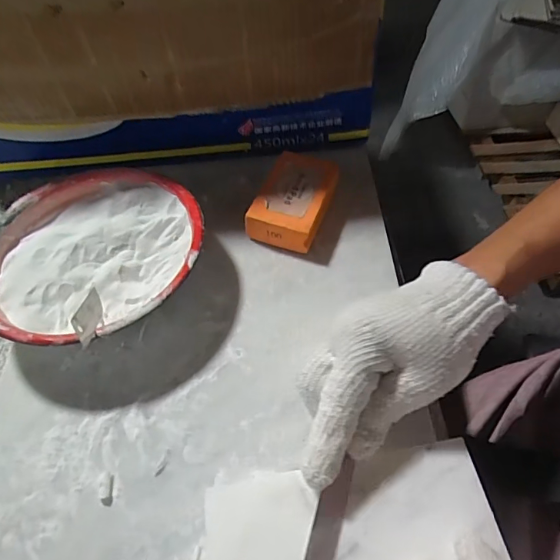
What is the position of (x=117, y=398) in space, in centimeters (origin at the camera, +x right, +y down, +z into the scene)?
(-11.3, 8.2, 32.3)

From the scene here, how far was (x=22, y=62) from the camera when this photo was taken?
0.360 m

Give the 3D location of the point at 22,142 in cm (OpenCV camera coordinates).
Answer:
(-24.7, -13.3, 43.1)

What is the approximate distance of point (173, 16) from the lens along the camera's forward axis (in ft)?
1.102

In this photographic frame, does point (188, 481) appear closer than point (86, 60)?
Yes

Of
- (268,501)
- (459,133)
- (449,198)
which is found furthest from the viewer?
(449,198)

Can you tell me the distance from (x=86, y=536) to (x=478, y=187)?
1.581 m

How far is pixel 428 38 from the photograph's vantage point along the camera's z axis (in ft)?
3.922

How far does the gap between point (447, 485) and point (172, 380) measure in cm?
19.2

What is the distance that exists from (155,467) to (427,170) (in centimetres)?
143.8

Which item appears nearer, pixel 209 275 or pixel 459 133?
pixel 209 275

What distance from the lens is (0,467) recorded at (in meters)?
0.302

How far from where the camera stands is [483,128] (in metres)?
1.401

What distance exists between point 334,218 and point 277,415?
19.4 centimetres

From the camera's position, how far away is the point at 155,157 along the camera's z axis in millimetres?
457

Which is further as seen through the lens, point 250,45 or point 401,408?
point 250,45

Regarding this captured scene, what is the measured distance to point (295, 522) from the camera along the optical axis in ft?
0.803

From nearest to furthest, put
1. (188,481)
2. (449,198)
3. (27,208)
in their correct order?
(188,481)
(27,208)
(449,198)

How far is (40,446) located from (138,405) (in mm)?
64

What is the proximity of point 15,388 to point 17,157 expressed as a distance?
0.787 ft

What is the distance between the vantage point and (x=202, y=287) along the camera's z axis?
374mm

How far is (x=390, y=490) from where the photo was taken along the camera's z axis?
0.253 m

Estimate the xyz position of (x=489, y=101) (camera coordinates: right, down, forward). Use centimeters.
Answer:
(65.3, -55.4, 131.1)
